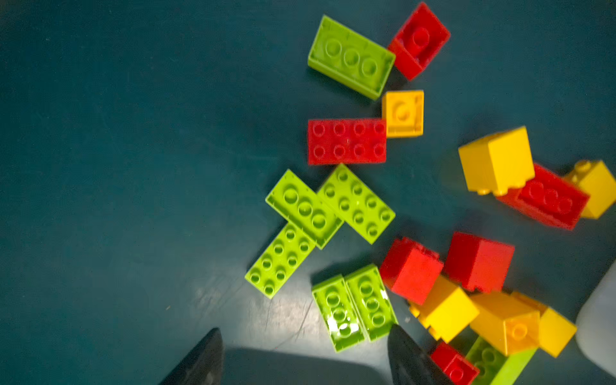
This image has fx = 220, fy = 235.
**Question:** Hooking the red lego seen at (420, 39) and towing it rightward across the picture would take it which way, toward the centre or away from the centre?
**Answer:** Away from the centre.

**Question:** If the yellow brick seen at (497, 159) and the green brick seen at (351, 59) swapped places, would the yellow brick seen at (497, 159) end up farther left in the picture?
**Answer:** Yes.

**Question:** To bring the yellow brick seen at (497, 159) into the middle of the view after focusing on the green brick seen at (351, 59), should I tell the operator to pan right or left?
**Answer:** Right.

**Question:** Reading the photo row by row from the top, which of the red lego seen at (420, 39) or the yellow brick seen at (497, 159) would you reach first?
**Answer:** The red lego.

